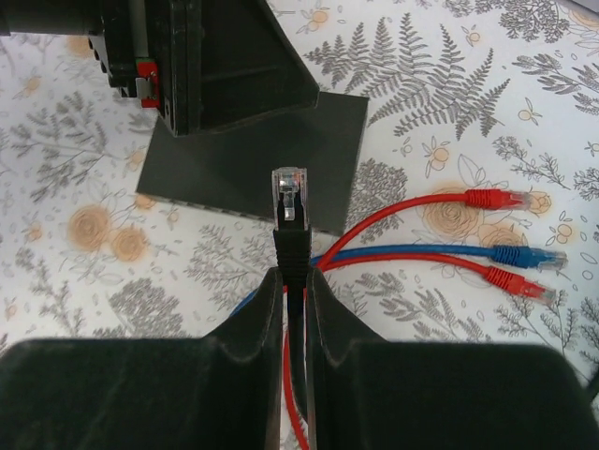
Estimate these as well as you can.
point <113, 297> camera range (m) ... 0.291
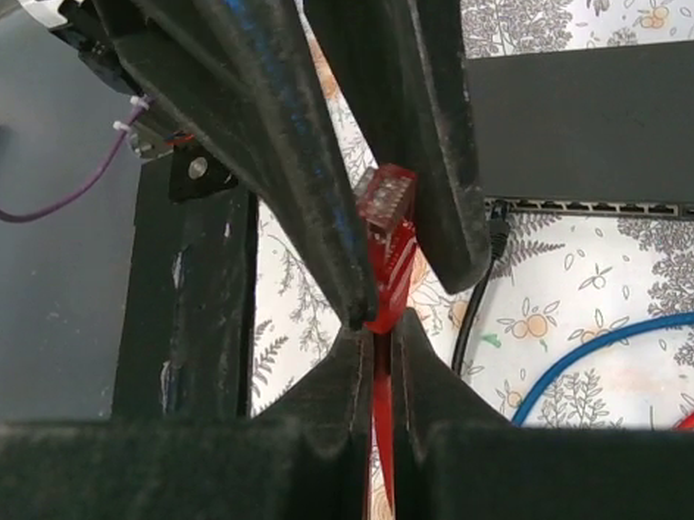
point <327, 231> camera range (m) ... 0.082
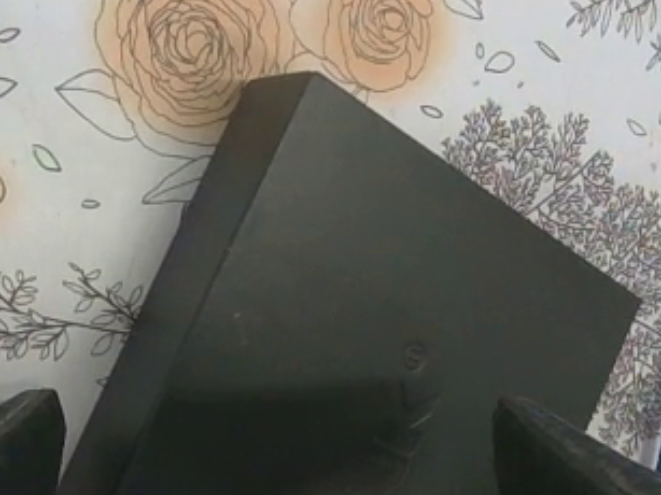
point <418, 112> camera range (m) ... 0.188
